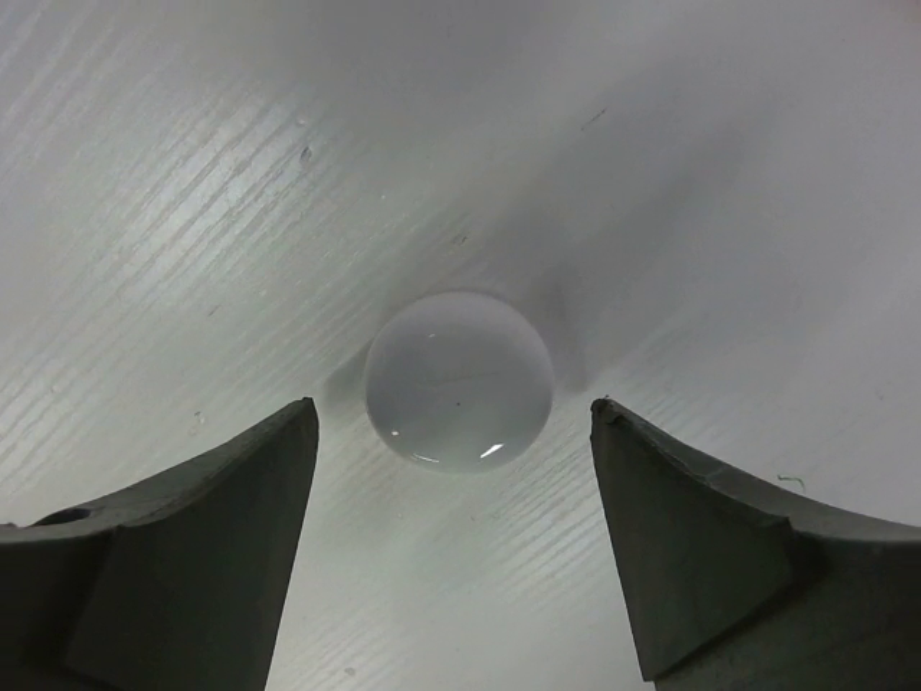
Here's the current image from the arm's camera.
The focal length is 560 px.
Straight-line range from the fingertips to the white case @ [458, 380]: 0.5 in.
